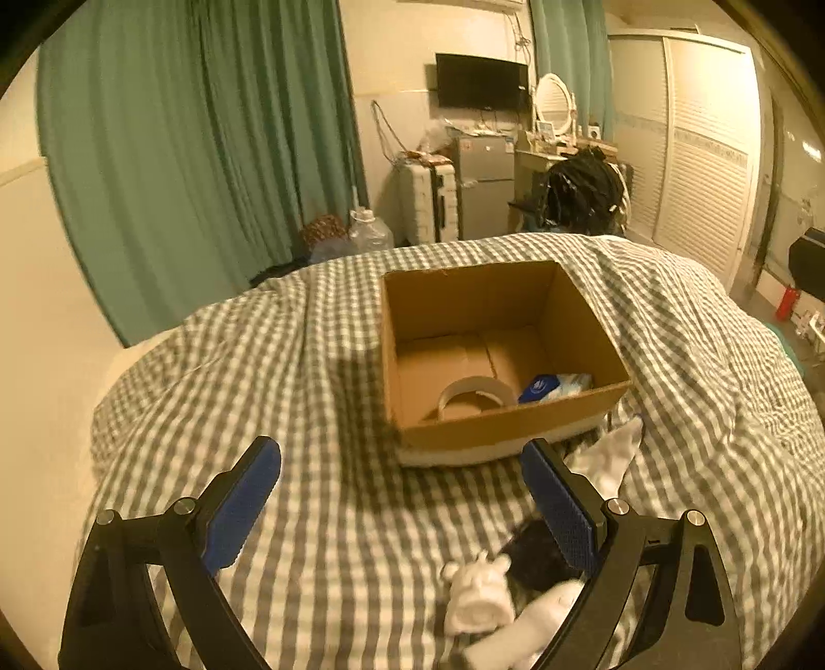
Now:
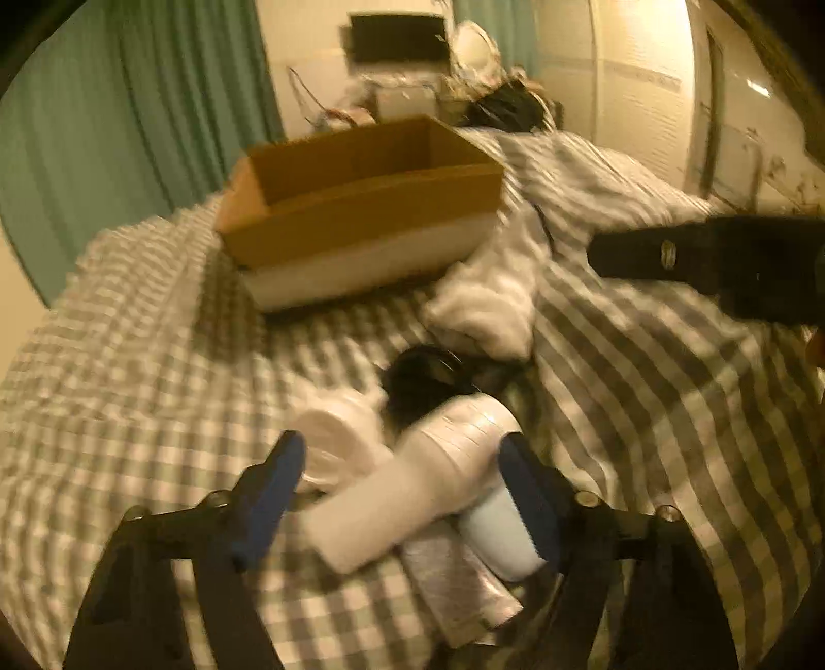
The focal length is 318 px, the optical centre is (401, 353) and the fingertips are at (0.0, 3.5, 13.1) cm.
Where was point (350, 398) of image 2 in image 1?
[492, 576]
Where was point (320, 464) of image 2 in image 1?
[474, 622]
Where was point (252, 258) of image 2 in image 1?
[415, 443]
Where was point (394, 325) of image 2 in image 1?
[511, 489]
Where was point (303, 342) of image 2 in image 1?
[439, 500]
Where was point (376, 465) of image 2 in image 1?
[510, 622]
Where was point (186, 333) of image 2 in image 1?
[336, 487]
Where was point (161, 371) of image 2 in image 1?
[323, 530]
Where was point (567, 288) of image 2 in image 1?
[645, 496]
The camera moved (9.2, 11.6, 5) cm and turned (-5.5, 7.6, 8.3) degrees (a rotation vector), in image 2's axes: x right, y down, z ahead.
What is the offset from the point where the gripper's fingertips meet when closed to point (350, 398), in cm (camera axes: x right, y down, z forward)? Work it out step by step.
Same point in image 1: (492, 576)
Lens distortion: too large to triangulate
Depth by eye ≈ 15.5 cm
Right of the camera = (x - centre x) * depth / focal length = (350 - 401) * 15.5 / 318 = -2.5 cm
Down from the camera = (y - centre y) * depth / focal length = (398 - 353) * 15.5 / 318 = 2.2 cm
From the fingertips = (right, down, depth) - fingertips = (-2.5, 2.2, 15.5) - (0.0, 3.5, 13.1) = (-2.5, -1.3, 2.4) cm
Between the fingers? no
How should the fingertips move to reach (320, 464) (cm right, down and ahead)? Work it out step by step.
Same point in image 1: (474, 622)
Lens distortion: too large to triangulate
Depth by eye ≈ 13.4 cm
Right of the camera ≈ -3.7 cm
Down from the camera ≈ 5.0 cm
From the fingertips = (right, down, depth) - fingertips = (-3.7, 5.0, 13.4) - (0.0, 3.5, 13.1) = (-3.7, 1.5, 0.3) cm
Between the fingers? maybe
